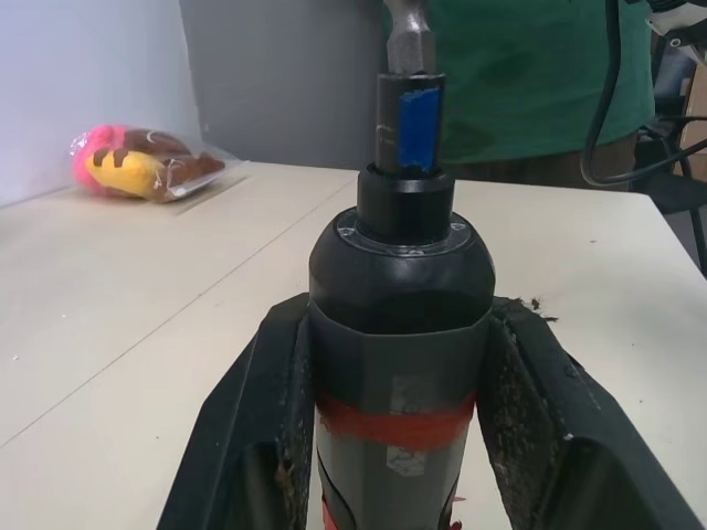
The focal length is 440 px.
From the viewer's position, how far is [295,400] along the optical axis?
0.06 m

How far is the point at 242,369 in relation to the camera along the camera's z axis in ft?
0.23

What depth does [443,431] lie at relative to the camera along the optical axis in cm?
8.0

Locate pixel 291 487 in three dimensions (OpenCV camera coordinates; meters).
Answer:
(-0.009, 0.031, 0.062)

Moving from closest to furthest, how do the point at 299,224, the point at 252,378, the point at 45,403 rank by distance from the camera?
the point at 252,378 → the point at 45,403 → the point at 299,224

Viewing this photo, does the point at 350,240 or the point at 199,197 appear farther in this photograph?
the point at 199,197

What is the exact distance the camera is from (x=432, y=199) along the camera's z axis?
69 mm

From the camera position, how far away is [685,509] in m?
0.05

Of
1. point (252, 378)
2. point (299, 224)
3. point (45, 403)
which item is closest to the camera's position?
point (252, 378)

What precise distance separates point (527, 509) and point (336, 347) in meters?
0.04

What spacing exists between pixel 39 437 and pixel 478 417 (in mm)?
240

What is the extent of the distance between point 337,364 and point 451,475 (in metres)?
0.04

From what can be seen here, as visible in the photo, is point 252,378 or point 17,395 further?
point 17,395

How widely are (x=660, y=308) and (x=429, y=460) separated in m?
0.32

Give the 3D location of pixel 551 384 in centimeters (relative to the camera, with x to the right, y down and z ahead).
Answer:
(2.9, 1.7, 6.4)

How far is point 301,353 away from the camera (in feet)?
0.24

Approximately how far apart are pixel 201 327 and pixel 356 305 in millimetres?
268

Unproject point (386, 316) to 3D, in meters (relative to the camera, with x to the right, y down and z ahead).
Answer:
(0.005, 0.007, 0.069)

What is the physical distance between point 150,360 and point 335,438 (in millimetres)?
235

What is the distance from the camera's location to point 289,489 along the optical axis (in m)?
0.06

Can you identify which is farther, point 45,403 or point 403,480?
point 45,403

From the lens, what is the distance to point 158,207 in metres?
0.52

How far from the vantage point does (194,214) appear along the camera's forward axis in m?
0.50
